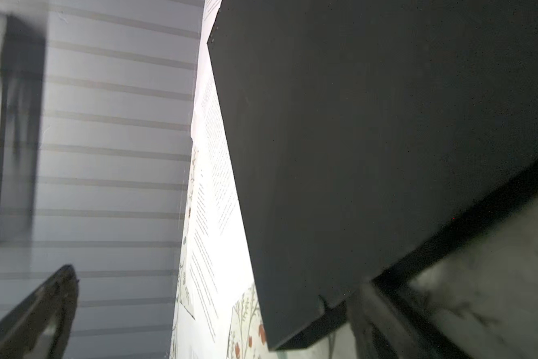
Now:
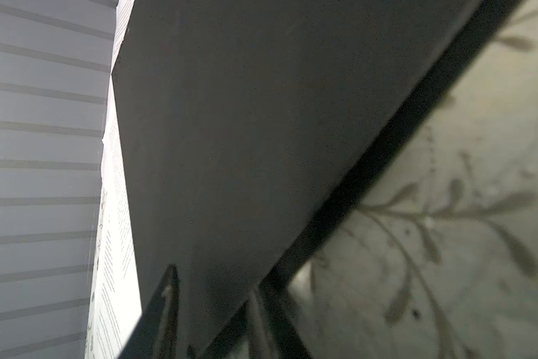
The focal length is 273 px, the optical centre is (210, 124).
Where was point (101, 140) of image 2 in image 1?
[192, 103]
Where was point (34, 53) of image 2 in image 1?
[137, 23]
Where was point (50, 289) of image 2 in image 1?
[150, 229]
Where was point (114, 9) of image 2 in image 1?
out of view
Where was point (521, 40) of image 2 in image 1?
out of view
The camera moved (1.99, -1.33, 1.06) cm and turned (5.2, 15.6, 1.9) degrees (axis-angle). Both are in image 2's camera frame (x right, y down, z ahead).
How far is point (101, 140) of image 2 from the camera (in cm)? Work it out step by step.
In image 1: (192, 103)
Lens distortion: small
With the camera's turn undone = (192, 103) rotated by (-5.2, -15.6, -1.9) degrees = (114, 129)
Parallax in x = 114 - 101 = 13 px
Pixels from centre = 114 - 210 = -96 px
Depth = (focal length * move right - pixels from centre * move ahead) / parallax = (273 * 1.99 - (-96) * 1.06) / 13 = (543.27 - (-101.76)) / 13 = 645.03 / 13 = 49.6 cm
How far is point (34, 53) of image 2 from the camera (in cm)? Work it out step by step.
In image 1: (137, 23)
Lens distortion: small, but non-square pixels can throw off triangulation
Depth: about 44.6 cm
